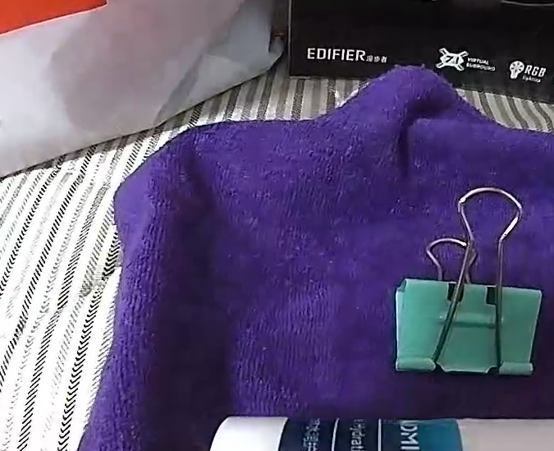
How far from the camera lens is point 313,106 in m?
0.241

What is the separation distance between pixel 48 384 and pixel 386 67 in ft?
0.684

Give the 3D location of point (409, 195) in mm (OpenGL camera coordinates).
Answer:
(45, 11, -170)

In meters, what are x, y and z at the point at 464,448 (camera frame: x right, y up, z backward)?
(0.034, -0.041, -0.082)

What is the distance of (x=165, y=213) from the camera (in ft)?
0.488

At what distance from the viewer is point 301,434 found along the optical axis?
91 mm

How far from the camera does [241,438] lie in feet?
0.303

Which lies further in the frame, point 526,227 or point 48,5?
point 526,227

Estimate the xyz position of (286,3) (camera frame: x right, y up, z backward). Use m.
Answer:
(-0.001, 0.114, -0.242)

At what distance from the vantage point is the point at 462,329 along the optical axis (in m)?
0.134

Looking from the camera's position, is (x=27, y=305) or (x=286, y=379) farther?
(x=27, y=305)

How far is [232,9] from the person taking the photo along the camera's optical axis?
0.218m

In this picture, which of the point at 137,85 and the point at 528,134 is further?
the point at 137,85

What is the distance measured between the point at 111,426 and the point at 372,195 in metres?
0.108

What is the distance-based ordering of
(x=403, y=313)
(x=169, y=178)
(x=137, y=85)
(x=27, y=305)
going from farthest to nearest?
(x=137, y=85) > (x=27, y=305) > (x=169, y=178) > (x=403, y=313)

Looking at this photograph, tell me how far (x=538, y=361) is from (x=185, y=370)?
10.6 cm

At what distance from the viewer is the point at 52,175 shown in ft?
0.738

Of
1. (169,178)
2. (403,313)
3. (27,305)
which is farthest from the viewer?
(27,305)

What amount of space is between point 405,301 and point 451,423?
5.0cm

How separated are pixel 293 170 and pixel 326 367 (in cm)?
6.4

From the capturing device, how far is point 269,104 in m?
0.244

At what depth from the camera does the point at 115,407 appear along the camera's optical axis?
4.30 inches

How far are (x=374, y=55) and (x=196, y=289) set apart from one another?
0.161 m
